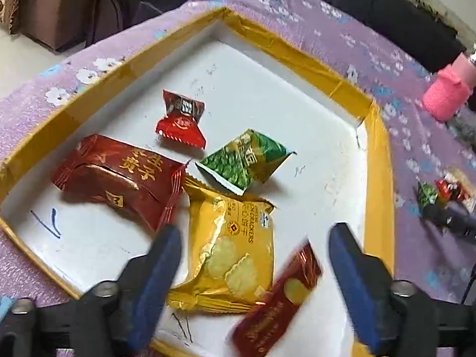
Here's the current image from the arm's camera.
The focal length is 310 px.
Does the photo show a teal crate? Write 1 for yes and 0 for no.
0
Can you see the long red snack bar? Write 1 for yes and 0 for no.
1
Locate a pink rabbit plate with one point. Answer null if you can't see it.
null
Point to a yellow cracker pack. Answer null if you can't see it.
x=230, y=253
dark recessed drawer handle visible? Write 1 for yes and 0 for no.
0
Find a small red candy and give the pixel. Answer null if you can't see it.
x=181, y=122
